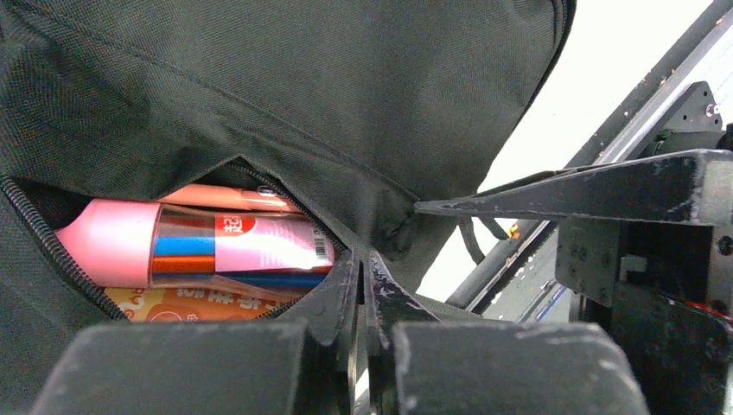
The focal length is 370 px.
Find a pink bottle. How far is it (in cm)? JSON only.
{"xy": [141, 244], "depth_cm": 16.4}
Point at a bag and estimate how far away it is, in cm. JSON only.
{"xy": [349, 103], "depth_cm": 20.5}
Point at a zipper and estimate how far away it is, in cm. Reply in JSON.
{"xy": [74, 277], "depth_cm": 11.8}
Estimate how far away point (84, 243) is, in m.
0.156
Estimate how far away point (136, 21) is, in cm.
16.0
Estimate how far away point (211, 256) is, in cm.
17.8
